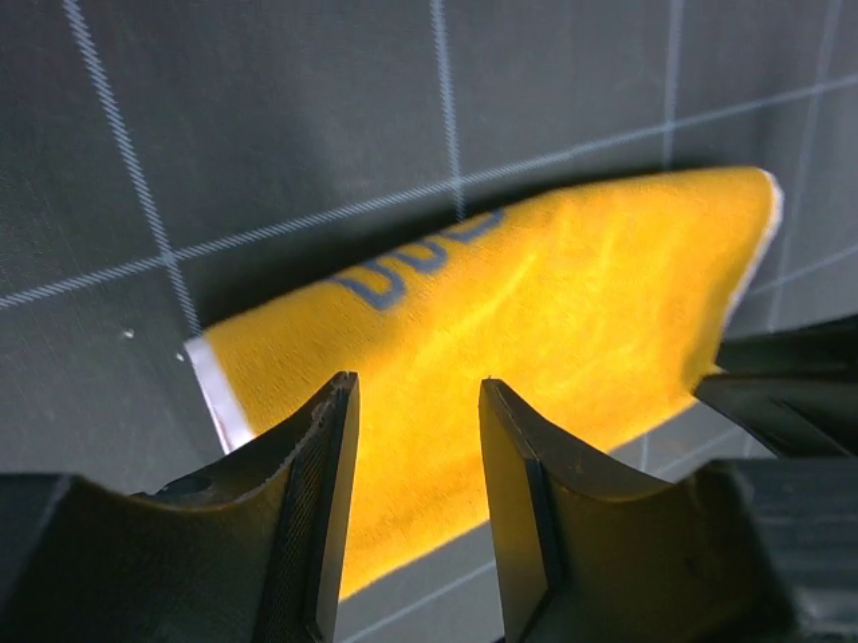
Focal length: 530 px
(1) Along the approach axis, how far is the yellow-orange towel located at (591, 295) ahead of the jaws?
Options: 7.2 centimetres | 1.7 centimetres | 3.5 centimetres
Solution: 7.2 centimetres
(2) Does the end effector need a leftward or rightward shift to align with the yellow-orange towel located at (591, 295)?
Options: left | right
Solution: right
